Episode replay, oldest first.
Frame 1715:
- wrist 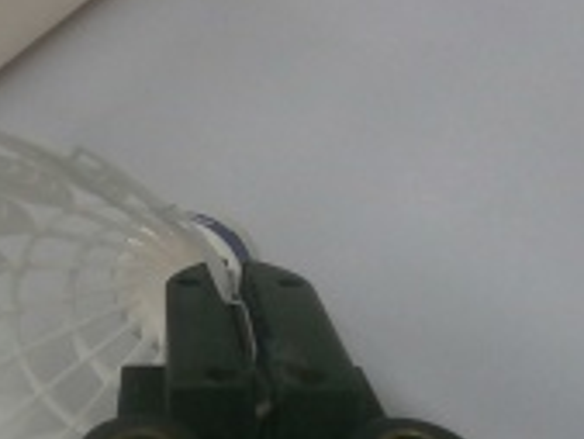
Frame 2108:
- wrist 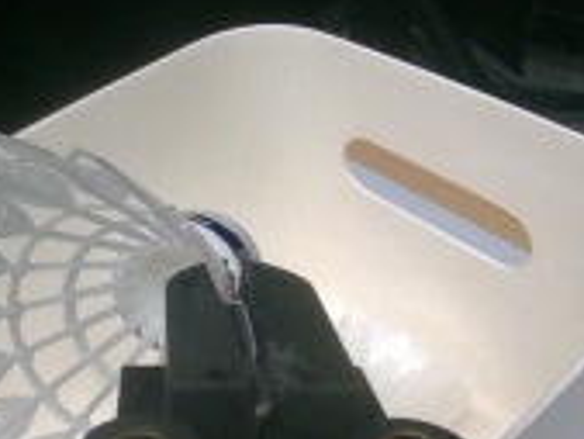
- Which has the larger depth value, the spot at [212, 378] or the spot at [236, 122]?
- the spot at [236, 122]
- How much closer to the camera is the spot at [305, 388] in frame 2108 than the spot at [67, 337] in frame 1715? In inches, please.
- 3 in
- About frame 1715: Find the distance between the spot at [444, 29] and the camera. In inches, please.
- 9 in
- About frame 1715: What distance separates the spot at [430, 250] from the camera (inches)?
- 8 in
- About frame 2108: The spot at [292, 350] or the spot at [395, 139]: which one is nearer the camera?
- the spot at [292, 350]
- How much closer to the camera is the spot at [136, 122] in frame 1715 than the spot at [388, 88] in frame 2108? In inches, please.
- 3 in
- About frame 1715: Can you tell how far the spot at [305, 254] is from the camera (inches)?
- 7 in
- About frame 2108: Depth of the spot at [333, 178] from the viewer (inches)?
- 13 in
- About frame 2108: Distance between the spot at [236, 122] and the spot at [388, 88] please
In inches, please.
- 3 in
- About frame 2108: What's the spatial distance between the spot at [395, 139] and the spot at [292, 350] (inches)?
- 8 in
